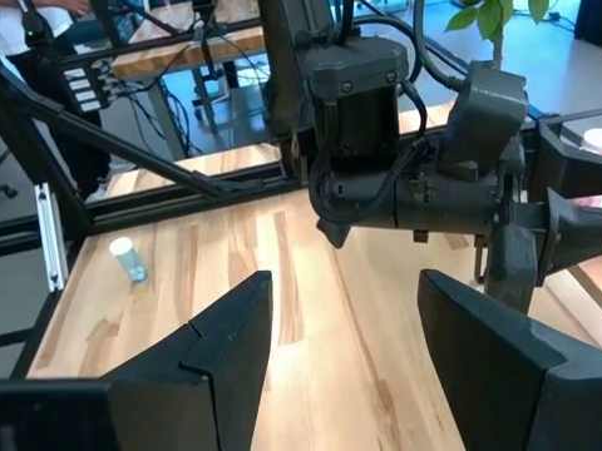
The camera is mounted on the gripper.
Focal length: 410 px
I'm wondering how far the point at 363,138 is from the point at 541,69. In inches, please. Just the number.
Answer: 127.5
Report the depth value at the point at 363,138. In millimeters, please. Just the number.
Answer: 255
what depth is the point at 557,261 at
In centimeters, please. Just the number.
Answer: 23.5
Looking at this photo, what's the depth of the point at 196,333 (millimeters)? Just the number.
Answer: 70
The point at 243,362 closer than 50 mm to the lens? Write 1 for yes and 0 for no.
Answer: 0
